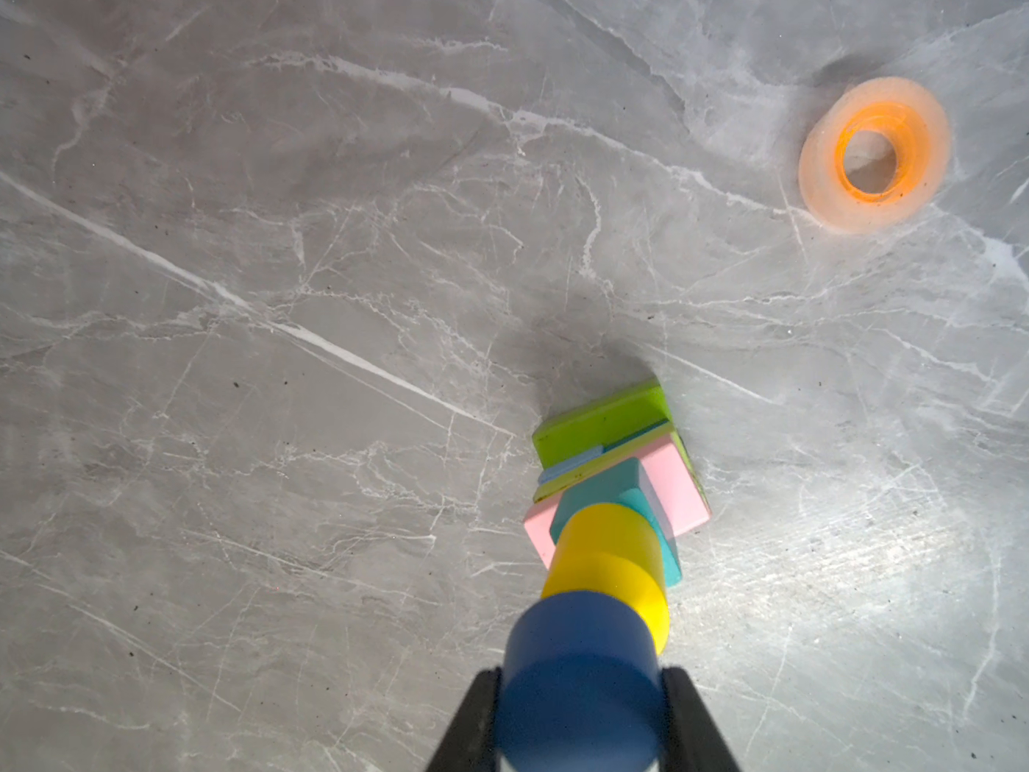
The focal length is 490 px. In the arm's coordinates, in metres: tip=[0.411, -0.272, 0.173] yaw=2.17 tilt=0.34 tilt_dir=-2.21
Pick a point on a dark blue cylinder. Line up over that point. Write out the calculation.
Dark blue cylinder: pixel (581, 704)
Going straight down, the gripper lands at: (576, 702)
Gap right in the image ≈ 0.002 m
Gap up in the image ≈ 0.008 m
Image right, in the arm's axes = (cos(yaw), sin(yaw)) = (cos(2.17), sin(2.17)) = (-0.564, 0.826)
Image up, in the arm's axes = (-sin(yaw), cos(yaw)) = (-0.826, -0.564)
Move = gap right × image right + gap up × image up = 0.002 × (-0.564, 0.826) + 0.008 × (-0.826, -0.564) = (-0.008, -0.003) m
Goal = tip + move = (0.411, -0.272) + (-0.008, -0.003) = (0.403, -0.275) m
Length of the move = √((-0.008)² + (-0.003)²) = 0.009 m
Lined up to begin with (within 0.02 m)? 0.009 < 0.02, so yes
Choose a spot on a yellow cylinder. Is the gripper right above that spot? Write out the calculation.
Yellow cylinder: pixel (610, 564)
Going straight down, the gripper lands at: (576, 702)
Gap right in the image ≈ 0.006 m
Gap up in the image ≈ 0.019 m
Image right, in the arm's axes = (cos(yaw), sin(yaw)) = (cos(2.17), sin(2.17)) = (-0.564, 0.826)
Image up, in the arm's axes = (-sin(yaw), cos(yaw)) = (-0.826, -0.564)
Move = gap right × image right + gap up × image up = 0.006 × (-0.564, 0.826) + 0.019 × (-0.826, -0.564) = (-0.019, -0.006) m
Goal = tip + move = (0.411, -0.272) + (-0.019, -0.006) = (0.392, -0.278) m
Length of the move = √((-0.019)² + (-0.006)²) = 0.01992 m
Lined up (within 0.02 m)? 0.01992 < 0.02, so yes
